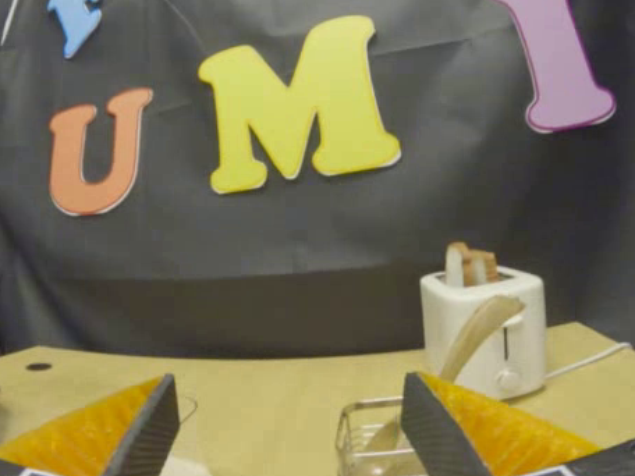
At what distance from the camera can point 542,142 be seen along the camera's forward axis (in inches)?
25.45

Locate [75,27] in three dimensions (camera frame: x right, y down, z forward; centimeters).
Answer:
(-66.0, -66.2, 101.6)

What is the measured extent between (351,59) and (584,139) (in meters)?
0.423

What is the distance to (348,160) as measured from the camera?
0.750 m

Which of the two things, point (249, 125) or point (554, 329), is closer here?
point (554, 329)

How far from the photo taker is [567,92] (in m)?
0.616

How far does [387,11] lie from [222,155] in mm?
432

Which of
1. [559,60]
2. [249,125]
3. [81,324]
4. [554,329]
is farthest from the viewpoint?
[81,324]

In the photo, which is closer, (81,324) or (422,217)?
(422,217)

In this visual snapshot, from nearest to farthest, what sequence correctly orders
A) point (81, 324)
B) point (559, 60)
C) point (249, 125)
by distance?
point (559, 60), point (249, 125), point (81, 324)

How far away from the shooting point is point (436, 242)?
71.7 cm

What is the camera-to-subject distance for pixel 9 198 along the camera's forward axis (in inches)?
40.62

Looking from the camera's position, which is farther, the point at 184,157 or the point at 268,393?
the point at 184,157

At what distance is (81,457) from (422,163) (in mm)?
687

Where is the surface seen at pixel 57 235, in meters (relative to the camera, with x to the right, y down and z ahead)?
(-0.626, -0.001, 0.986)

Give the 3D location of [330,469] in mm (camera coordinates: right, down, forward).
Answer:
(18, 256, 394)

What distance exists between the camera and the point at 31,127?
1048mm

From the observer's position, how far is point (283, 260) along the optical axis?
794mm

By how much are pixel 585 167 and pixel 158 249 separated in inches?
31.51

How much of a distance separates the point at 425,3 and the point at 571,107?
12.75 inches

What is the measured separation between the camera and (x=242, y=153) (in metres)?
0.824

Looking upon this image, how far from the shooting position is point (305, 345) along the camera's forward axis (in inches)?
31.36

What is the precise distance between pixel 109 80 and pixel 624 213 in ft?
3.668
